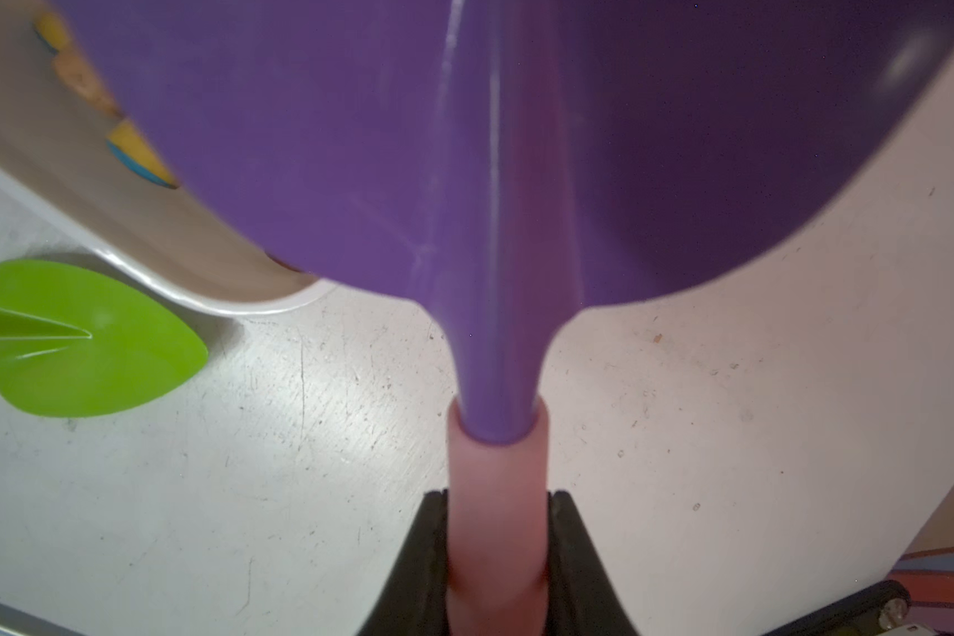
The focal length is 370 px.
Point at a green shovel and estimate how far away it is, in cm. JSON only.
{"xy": [90, 349], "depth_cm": 18.2}
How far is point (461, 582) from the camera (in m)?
0.066
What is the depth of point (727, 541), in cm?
28.7
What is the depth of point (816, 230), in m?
0.258
